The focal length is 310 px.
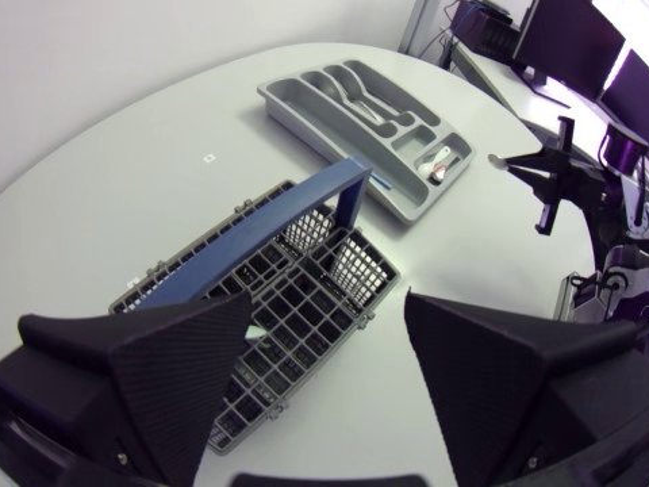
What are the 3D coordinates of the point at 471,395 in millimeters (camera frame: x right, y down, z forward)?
(36, 38, 63)

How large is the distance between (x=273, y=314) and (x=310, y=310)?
0.104 ft

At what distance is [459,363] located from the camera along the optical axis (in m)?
0.069

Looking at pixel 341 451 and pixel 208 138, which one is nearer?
pixel 341 451

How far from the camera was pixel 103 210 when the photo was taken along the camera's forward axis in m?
0.371

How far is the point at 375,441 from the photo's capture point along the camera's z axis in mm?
293

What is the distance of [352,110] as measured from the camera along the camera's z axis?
0.554 metres

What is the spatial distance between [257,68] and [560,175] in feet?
2.135

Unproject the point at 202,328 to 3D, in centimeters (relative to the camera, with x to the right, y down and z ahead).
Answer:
(-3.1, 2.2, 7.2)

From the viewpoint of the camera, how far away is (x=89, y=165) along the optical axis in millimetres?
404

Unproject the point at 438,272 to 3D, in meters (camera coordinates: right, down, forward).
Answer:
(0.165, 0.044, 0.423)

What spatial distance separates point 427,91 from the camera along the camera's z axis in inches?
27.88

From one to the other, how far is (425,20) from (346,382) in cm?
98.3

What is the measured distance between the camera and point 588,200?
10.24 inches

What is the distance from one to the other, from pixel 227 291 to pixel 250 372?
67mm

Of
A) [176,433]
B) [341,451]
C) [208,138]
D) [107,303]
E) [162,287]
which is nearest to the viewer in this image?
[176,433]

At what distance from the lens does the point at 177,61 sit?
52.7cm

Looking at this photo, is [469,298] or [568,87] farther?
[568,87]

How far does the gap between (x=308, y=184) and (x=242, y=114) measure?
0.428 meters

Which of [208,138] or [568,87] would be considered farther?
[568,87]

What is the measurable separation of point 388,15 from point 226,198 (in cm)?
107.5

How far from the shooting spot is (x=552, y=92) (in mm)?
1041

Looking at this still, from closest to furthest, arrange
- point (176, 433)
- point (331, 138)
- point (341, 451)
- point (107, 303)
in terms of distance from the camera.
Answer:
point (176, 433), point (341, 451), point (107, 303), point (331, 138)
